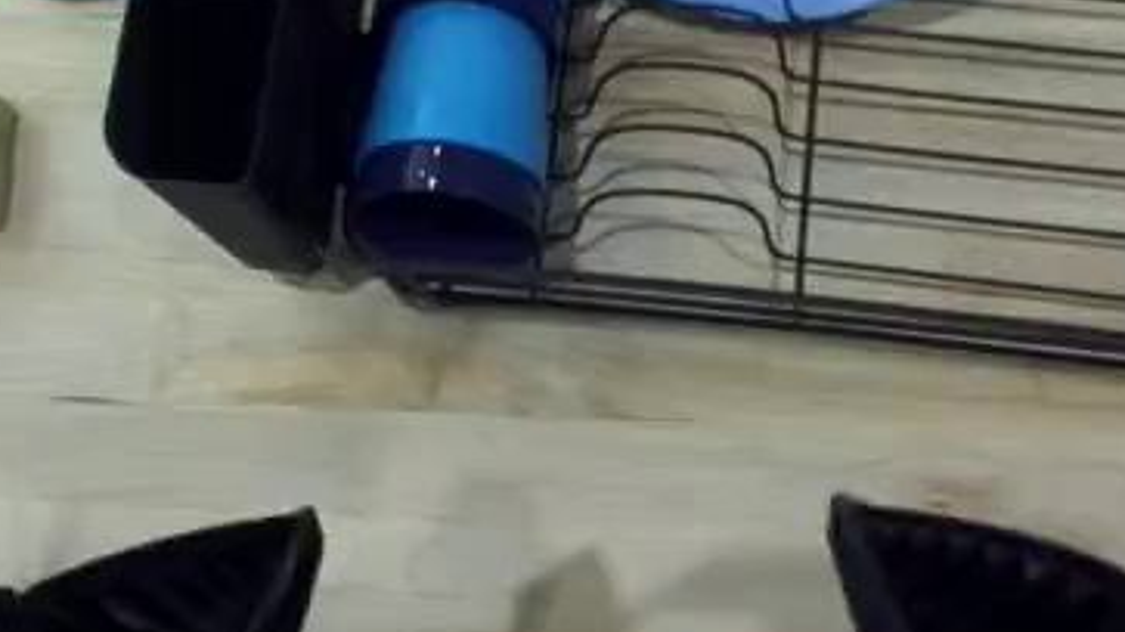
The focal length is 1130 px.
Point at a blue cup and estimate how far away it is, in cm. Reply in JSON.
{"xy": [454, 227], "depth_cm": 45.6}
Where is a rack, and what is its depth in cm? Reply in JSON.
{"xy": [1052, 165], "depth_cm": 49.4}
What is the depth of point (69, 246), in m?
0.507
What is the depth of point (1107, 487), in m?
0.465
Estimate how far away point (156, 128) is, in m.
0.403
